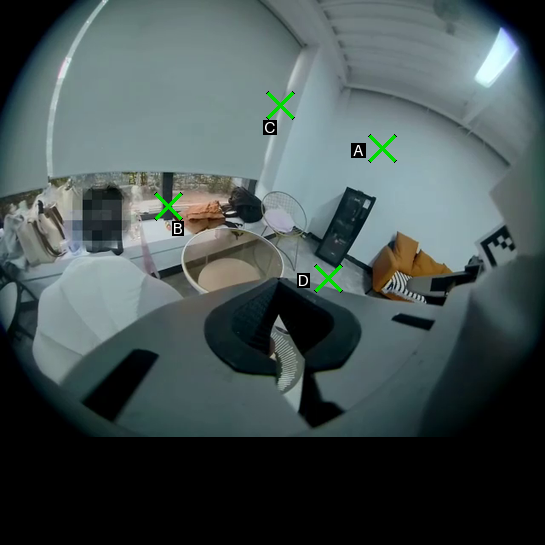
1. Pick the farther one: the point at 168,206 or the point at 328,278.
The point at 328,278
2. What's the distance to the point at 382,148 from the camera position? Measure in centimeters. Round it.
~135cm
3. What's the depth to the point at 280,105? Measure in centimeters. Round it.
~111cm
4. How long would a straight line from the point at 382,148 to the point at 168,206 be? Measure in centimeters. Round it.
~254cm
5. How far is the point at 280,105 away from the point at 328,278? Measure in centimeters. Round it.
~203cm
